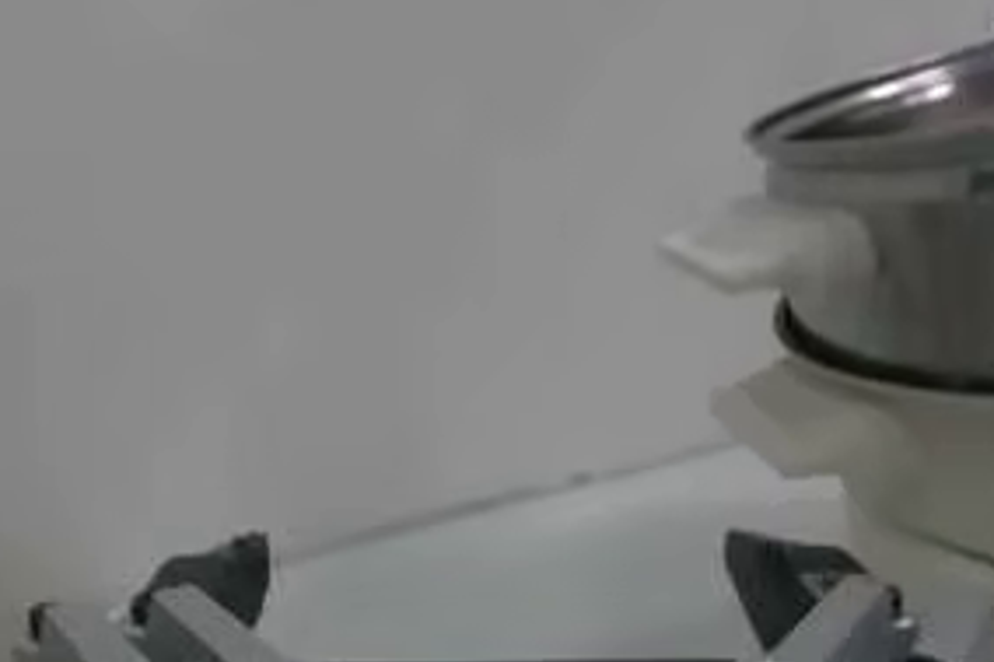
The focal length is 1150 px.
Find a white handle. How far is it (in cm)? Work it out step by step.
Location: (775, 243)
Endpoints: (671, 255), (862, 228)
Span in pixels = sqrt((862 - 671)**2 + (255 - 228)**2) = 193 px
Actual span ~ 6.2 cm
Distance from the camera = focal length * actual span / span in pixels = 1150 * 6.2 / 193 = 36.9 cm
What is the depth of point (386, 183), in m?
0.689
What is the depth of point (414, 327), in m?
0.706
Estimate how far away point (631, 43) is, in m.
0.682
